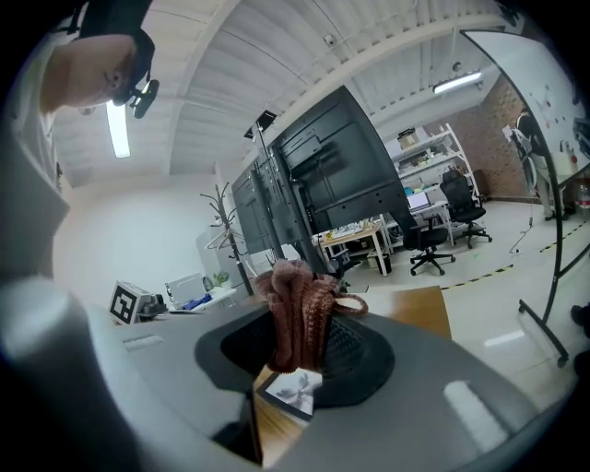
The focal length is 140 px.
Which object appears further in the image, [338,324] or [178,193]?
[178,193]

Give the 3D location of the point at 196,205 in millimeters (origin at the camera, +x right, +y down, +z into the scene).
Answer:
(-1692, -498, 2023)

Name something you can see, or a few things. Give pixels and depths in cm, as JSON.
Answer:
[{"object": "cloth", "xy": [300, 310], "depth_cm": 8.4}]

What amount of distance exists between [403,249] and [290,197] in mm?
2857

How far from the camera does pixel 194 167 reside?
2.099 metres

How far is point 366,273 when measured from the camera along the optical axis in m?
2.201

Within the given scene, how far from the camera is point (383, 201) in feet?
1.633

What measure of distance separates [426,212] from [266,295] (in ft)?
9.145

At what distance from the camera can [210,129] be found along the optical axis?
1.551 m

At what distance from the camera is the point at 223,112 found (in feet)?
4.504

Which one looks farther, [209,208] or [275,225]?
[209,208]

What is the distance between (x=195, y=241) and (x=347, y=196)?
2.204m

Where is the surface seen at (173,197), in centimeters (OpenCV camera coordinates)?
(-199.7, -59.8, 177.8)

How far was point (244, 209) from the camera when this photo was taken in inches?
43.75

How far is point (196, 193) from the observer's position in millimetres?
2069

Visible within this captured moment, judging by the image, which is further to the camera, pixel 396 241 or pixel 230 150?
pixel 396 241

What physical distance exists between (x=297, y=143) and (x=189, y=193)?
2.314m

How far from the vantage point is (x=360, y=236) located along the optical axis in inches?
77.88
